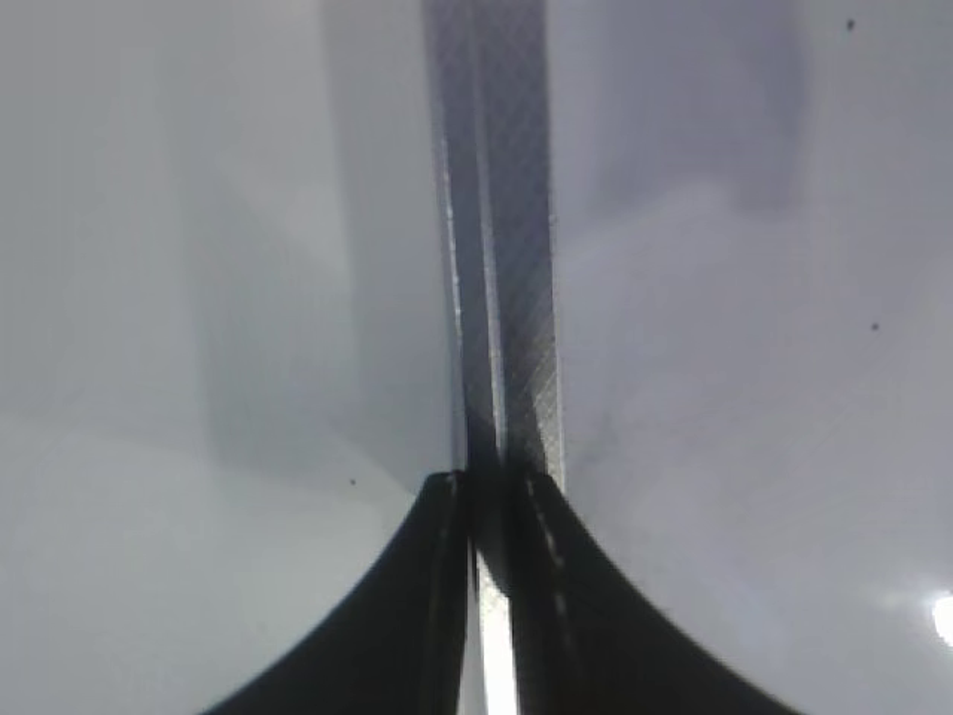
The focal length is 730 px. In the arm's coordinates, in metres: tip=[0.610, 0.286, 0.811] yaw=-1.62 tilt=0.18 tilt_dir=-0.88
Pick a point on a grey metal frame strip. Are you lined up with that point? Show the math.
Grey metal frame strip: pixel (498, 224)
Where the gripper would land: (491, 542)
Error right in the picture ≈ 0.001 m
Error up in the picture ≈ 0.052 m
Picture right, in the arm's axes = (cos(yaw), sin(yaw)) = (cos(-1.62), sin(-1.62)) = (-0.049, -0.999)
Picture up, in the arm's axes = (-sin(yaw), cos(yaw)) = (0.999, -0.049)
Move = error right × picture right + error up × picture up = 0.001 × (-0.049, -0.999) + 0.052 × (0.999, -0.049) = (0.052, -0.004) m
New position = tip + move = (0.610, 0.286) + (0.052, -0.004) = (0.662, 0.282) m
Length of the move = √(0.052² + (-0.004)²) = 0.052 m
Lined up (within 0.02 m)? 0.052 ≥ 0.02, so no
